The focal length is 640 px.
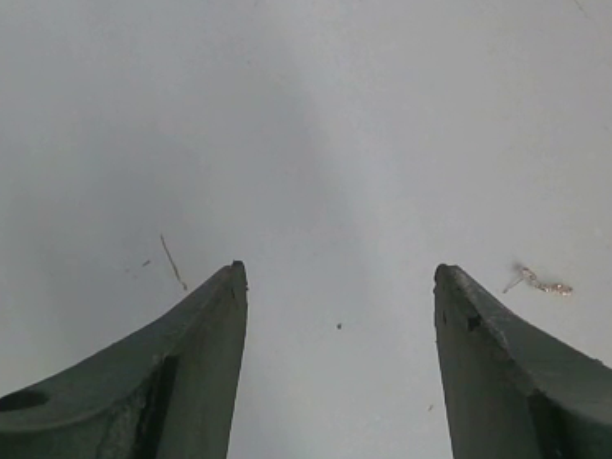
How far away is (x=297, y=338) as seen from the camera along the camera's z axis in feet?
0.90

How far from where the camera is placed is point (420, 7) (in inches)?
10.60

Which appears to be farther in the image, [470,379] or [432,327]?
[432,327]

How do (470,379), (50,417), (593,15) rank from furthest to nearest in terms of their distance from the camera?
(593,15) > (470,379) > (50,417)

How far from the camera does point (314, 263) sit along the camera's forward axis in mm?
272

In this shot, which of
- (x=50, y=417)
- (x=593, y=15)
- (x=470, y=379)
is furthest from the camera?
(x=593, y=15)

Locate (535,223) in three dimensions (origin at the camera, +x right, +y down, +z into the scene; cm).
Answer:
(9.8, -0.3, 26.9)

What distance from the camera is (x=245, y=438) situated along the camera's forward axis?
0.899ft

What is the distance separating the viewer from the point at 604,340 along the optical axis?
0.881 ft

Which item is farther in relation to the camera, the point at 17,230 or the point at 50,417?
the point at 17,230

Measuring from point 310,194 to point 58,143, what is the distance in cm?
10.9

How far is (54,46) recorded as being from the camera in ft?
0.90

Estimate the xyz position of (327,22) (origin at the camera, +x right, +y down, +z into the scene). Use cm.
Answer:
(0.9, -8.9, 27.1)

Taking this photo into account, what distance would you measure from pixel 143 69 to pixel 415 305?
0.15 meters

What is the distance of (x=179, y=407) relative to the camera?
0.311ft

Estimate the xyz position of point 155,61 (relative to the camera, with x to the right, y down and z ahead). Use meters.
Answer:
(-0.064, -0.072, 0.273)

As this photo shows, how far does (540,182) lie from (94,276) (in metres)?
0.19

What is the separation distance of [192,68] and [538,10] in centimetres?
15.1

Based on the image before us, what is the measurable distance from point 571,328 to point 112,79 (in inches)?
8.76

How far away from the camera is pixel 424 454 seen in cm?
27.2

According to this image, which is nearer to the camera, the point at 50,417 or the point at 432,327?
the point at 50,417

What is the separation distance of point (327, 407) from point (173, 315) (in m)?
0.17

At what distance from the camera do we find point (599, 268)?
268mm
